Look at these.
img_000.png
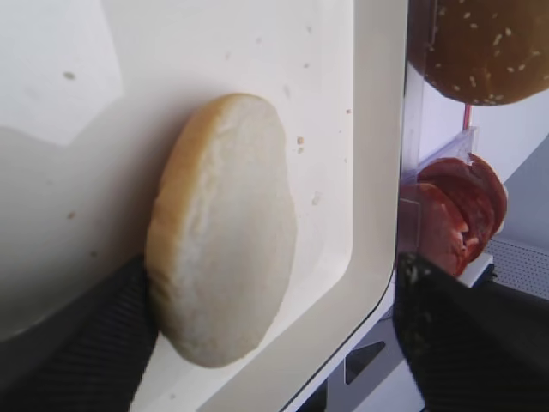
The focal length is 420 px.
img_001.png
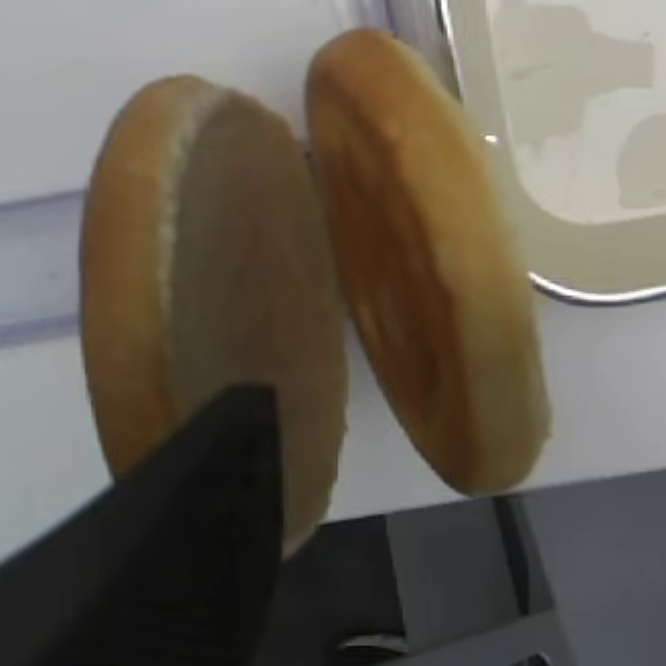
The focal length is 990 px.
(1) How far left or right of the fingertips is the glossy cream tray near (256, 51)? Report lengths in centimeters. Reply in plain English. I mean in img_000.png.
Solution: 0.8 centimetres left, more or less.
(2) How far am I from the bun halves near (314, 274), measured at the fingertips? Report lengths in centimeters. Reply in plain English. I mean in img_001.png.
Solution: The gap is 10.0 centimetres.
